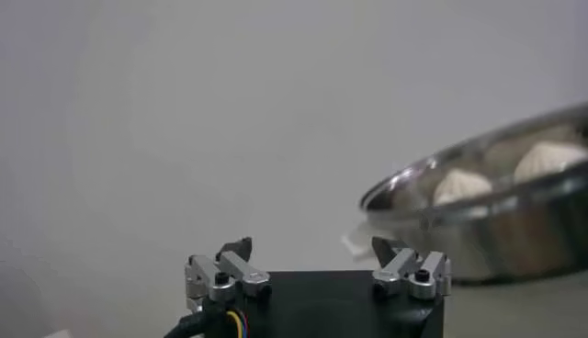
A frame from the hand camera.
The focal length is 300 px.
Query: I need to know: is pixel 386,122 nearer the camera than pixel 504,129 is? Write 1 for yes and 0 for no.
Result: 0
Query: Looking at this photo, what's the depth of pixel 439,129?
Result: 26.2 in
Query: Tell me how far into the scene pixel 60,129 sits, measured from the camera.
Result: 24.7 in
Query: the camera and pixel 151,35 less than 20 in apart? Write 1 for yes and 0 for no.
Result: 0
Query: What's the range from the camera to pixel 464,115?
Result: 26.2 in
